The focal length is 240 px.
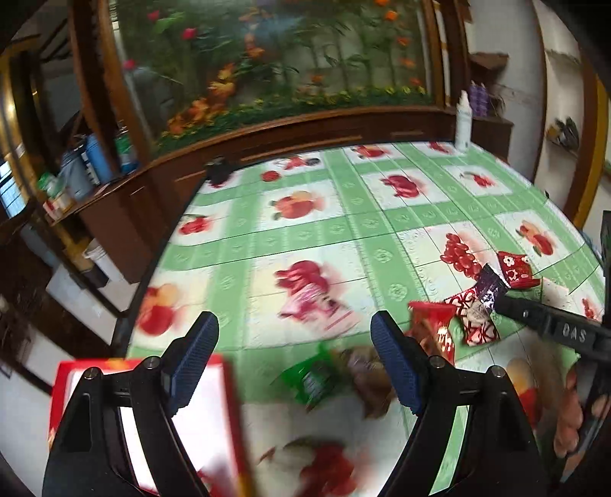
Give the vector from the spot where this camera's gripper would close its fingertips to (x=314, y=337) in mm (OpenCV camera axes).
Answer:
(20, 51, 94)

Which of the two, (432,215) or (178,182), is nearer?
(432,215)

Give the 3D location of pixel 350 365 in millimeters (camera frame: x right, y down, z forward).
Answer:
(45, 90, 167)

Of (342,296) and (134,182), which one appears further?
(134,182)

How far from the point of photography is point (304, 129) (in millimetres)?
1108

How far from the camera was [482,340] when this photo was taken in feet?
0.521

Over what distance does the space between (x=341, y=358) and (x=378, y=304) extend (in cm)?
8.1

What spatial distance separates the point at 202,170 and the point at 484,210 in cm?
127.7

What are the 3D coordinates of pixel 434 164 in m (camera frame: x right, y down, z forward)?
(0.324, -0.200, 0.448)

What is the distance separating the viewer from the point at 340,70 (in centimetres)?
98.9

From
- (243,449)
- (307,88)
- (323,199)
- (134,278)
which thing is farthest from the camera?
(134,278)

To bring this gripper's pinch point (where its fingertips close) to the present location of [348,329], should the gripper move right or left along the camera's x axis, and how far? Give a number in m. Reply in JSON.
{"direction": "right", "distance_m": 0.054}

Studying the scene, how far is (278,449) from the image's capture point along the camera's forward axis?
0.145 meters

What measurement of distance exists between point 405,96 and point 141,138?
1.546 meters

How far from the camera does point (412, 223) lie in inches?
12.50

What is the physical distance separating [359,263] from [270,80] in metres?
1.171

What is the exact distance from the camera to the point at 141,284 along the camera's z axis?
0.314m

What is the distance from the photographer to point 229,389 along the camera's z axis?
7.09 inches

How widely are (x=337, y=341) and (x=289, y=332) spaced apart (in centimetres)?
5.0

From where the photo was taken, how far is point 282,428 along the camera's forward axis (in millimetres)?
160

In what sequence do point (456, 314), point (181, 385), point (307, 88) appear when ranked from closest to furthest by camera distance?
1. point (181, 385)
2. point (456, 314)
3. point (307, 88)

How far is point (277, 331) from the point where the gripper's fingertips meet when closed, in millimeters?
117

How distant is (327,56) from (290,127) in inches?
18.94

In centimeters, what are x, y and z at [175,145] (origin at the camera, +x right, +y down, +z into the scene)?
(-67.3, -59.5, 111.4)

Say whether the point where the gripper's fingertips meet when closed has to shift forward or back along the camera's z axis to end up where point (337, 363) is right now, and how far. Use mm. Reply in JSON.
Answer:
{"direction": "forward", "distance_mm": 51}

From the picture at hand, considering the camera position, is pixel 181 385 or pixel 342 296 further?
pixel 342 296

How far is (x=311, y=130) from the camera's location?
1112mm
